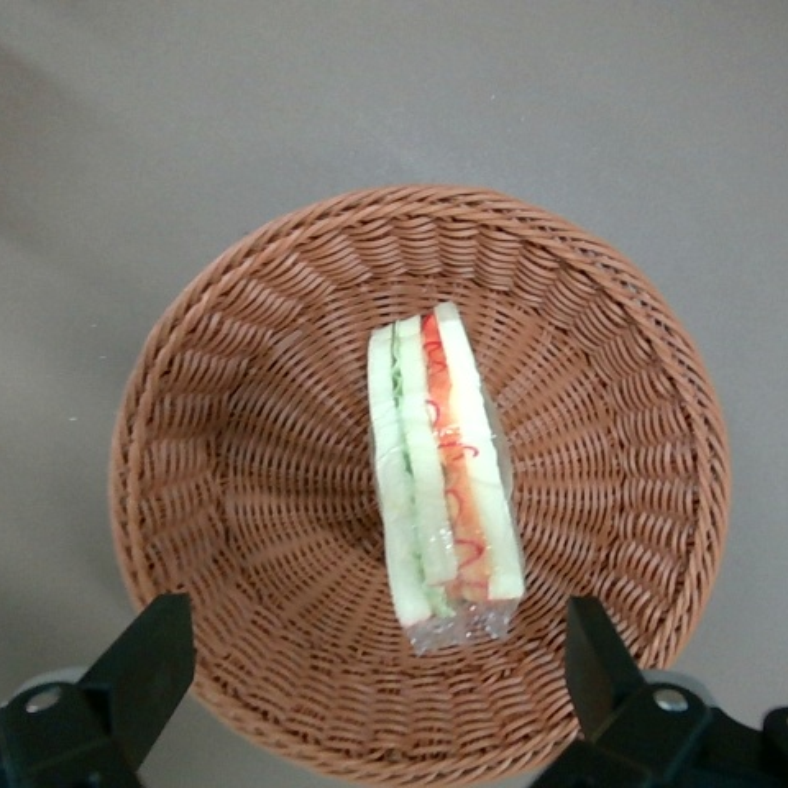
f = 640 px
Q: What's the left-right, up-down, front-back correction to get the jaws on the sandwich seen at column 444, row 476 (inches)?
A: Right 0.7 inches, then up 0.4 inches, then forward 3.4 inches.
Q: Teleop check — nudging the hand 4.3 inches forward, would it still be short of the basket seen at column 232, row 427?
[a] Yes [b] No
A: a
Q: How far left or right should I steer the arm to line up with the basket seen at column 232, row 427?
[a] left 3.6 inches [b] right 3.6 inches
A: a
